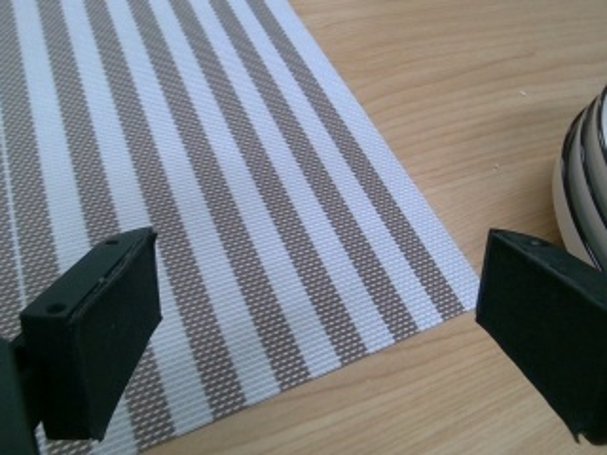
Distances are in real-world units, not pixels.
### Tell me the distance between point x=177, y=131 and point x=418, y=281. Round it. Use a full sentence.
A string stretched from point x=177, y=131 to point x=418, y=281 would measure 12 cm.

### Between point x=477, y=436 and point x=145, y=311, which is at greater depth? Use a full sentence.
Of the pair point x=477, y=436 and point x=145, y=311, the one farther out is point x=477, y=436.

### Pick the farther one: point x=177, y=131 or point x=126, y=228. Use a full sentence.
Of point x=177, y=131 and point x=126, y=228, the more distant from the viewpoint is point x=177, y=131.

